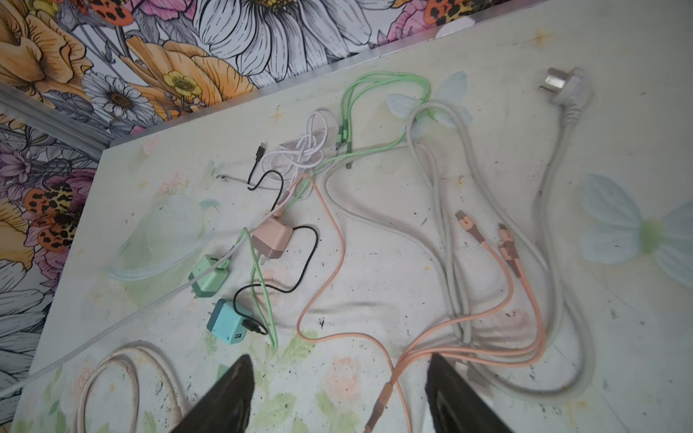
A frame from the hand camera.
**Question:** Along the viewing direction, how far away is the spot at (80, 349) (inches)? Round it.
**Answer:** around 17 in

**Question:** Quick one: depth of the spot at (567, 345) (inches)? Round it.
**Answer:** around 8 in

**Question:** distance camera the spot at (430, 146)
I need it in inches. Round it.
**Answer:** around 12 in

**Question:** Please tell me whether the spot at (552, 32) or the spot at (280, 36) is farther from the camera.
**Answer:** the spot at (280, 36)

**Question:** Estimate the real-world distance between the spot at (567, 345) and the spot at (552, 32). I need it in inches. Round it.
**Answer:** around 13 in

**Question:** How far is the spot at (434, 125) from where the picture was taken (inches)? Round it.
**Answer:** around 12 in

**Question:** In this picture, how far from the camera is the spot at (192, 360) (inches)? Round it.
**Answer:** around 14 in

